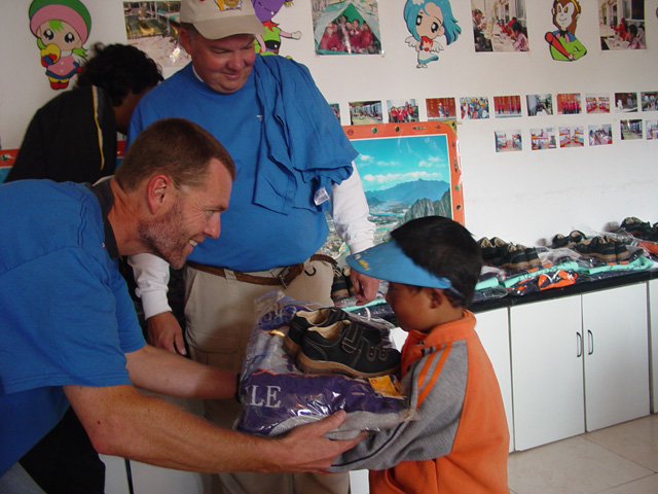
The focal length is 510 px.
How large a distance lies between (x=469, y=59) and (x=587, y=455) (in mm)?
2205

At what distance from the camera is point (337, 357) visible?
3.92ft

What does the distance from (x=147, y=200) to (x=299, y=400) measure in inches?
22.5

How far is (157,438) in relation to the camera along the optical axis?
1055 mm

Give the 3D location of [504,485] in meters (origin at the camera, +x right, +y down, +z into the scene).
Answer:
(0.44, 0.60, 1.28)

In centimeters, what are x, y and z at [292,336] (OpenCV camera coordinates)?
(-9, 22, 124)

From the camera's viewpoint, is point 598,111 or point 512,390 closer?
point 512,390

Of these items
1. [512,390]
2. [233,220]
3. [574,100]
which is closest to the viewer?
[233,220]

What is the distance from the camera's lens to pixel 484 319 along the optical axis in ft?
8.11

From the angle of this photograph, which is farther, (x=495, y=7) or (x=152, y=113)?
(x=495, y=7)

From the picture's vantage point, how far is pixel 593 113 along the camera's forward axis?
3.29 meters

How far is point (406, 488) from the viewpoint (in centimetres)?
126

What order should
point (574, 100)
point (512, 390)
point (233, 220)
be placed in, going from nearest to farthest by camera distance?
point (233, 220)
point (512, 390)
point (574, 100)

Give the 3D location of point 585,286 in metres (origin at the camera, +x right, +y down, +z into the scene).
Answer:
(1.34, 0.21, 2.65)

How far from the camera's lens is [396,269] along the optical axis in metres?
1.27

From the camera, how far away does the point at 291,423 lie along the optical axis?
1104 mm

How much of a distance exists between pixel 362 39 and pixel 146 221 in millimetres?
1891

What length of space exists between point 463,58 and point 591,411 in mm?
2068

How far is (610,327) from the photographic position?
2744mm

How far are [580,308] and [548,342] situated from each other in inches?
10.3

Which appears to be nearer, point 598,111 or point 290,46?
point 290,46

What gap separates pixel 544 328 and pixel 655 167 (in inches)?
68.3

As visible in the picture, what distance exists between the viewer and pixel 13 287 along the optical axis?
96cm
